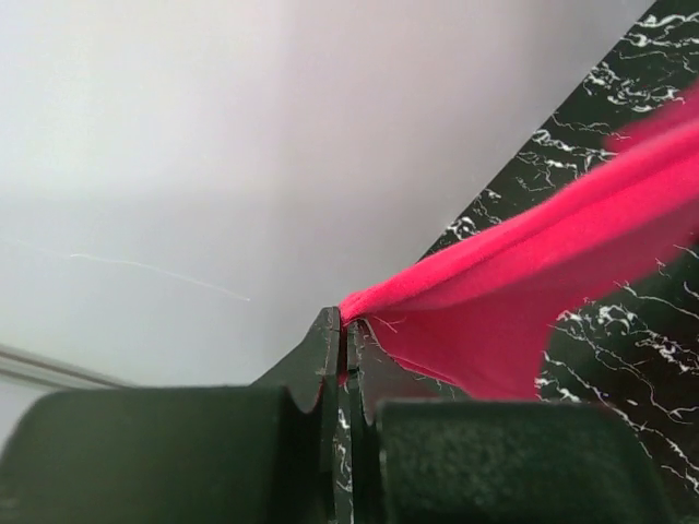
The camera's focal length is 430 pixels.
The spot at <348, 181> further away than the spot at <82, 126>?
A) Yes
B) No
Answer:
A)
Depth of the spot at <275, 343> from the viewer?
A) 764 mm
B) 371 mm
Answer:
A)
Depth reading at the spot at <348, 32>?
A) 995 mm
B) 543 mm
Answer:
B)
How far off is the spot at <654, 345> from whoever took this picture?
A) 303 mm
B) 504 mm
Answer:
B)
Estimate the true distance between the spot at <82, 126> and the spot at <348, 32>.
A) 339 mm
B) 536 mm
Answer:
A)
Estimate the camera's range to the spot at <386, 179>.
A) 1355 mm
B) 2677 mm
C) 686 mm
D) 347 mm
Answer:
C)
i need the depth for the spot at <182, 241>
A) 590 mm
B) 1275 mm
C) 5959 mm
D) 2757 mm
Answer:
A)
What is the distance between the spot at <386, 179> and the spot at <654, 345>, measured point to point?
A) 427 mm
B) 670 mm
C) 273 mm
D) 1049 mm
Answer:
A)
